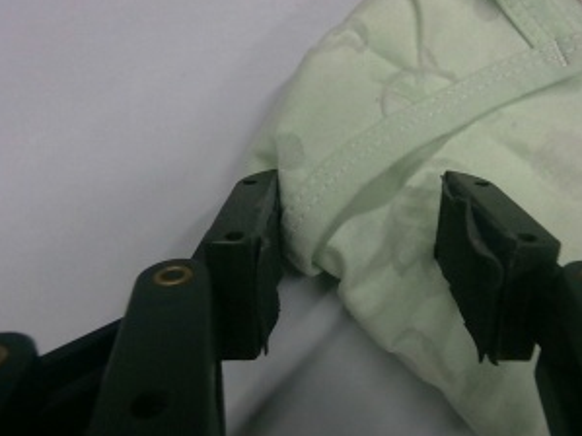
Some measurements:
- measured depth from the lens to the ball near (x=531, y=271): not in frame
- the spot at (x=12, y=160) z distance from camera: 12.0 cm
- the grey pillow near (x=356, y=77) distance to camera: not in frame
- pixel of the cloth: (x=542, y=154)
